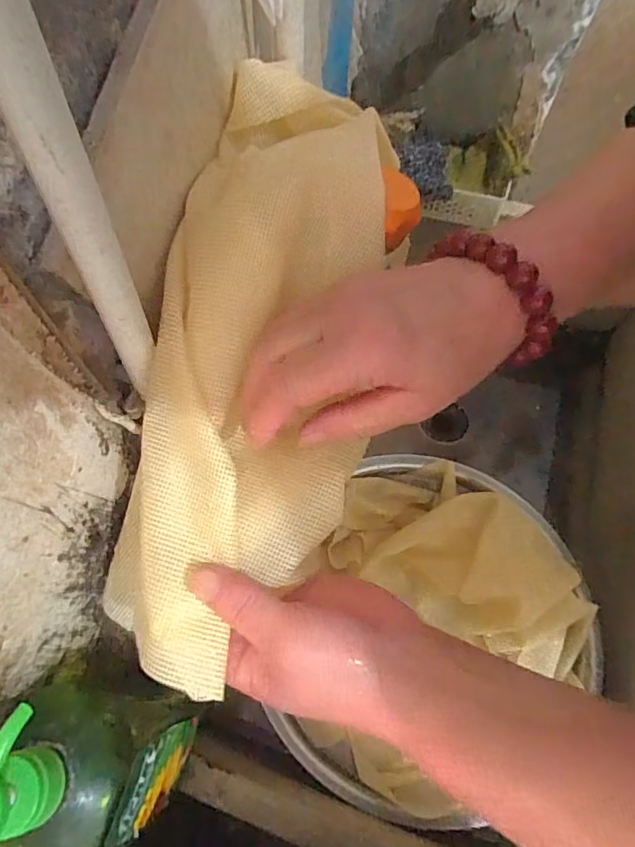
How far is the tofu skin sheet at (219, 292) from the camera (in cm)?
27.5
